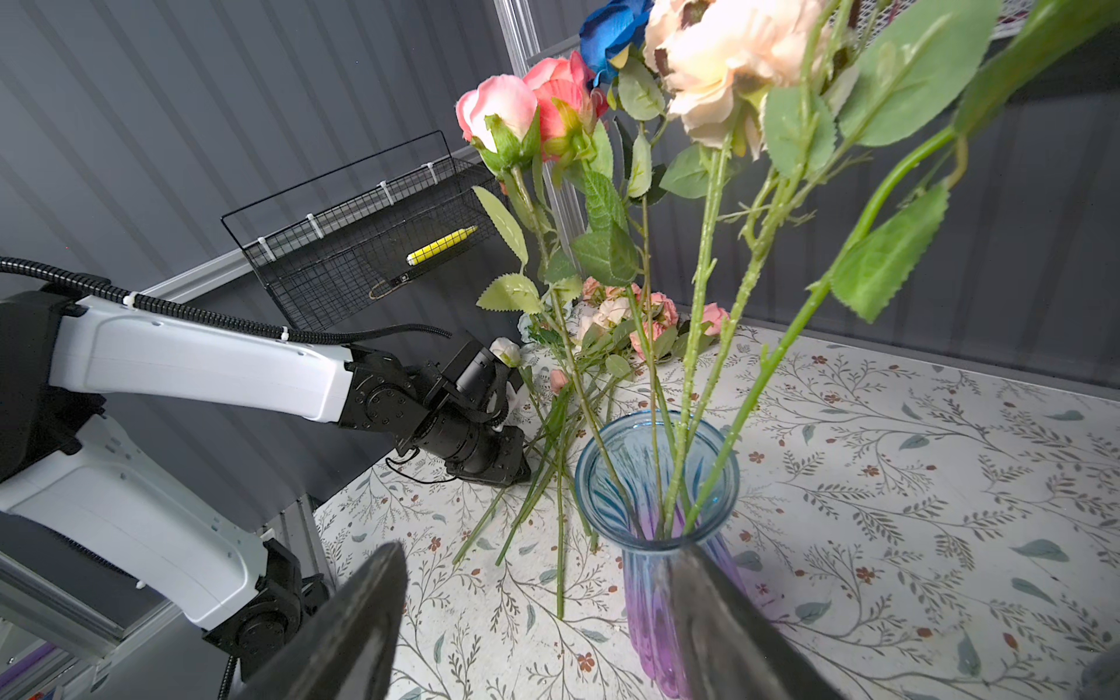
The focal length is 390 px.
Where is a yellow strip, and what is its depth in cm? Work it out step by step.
Location: (417, 256)
Edge pixels: (407, 262), (477, 227)
Span in the image = √((477 − 407)² + (262 − 227)²) = 78 px
Actual span ≈ 12.4 cm
Distance from the camera = focal length × actual span / span in the image = 390 × 12.4 / 78 = 62.0 cm
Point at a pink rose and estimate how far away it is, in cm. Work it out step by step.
Location: (503, 95)
Edge pixels: (462, 133), (532, 93)
Span in the image = √((532 − 462)² + (133 − 93)²) = 81 px
Actual span ≈ 5.6 cm
Distance from the camera = focal length × actual span / span in the image = 390 × 5.6 / 81 = 27.0 cm
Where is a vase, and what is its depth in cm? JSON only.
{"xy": [627, 436], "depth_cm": 28.4}
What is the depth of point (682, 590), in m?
0.089
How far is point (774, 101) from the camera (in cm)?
17.6
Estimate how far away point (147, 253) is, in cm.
52.0
